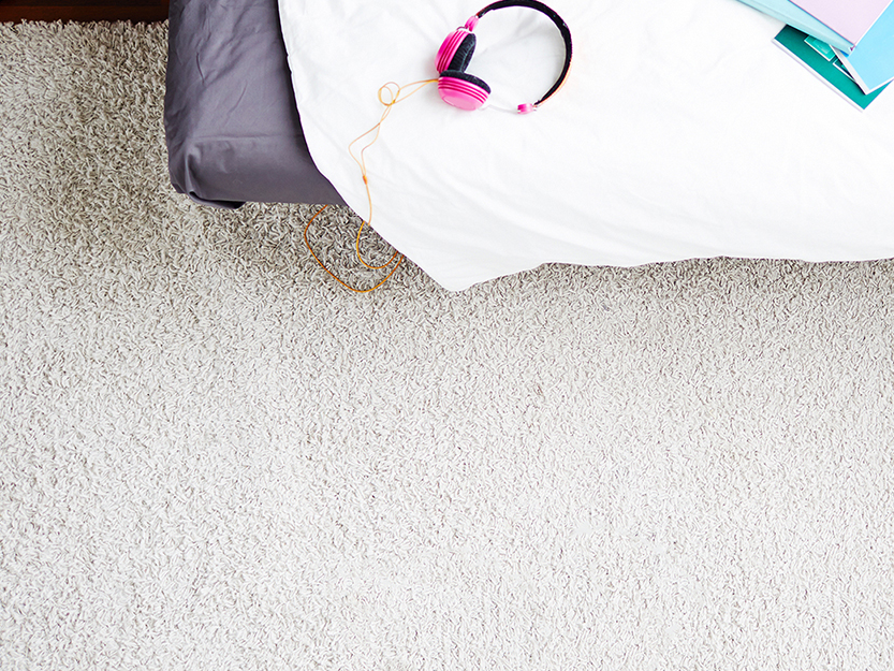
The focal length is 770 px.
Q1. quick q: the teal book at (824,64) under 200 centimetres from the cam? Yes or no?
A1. yes

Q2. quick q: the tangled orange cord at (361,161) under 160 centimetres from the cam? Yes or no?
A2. yes

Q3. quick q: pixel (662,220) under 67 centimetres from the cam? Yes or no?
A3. no

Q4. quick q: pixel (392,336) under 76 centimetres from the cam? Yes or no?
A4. no

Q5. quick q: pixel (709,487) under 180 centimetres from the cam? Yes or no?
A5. yes

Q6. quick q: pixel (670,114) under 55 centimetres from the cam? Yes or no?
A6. no

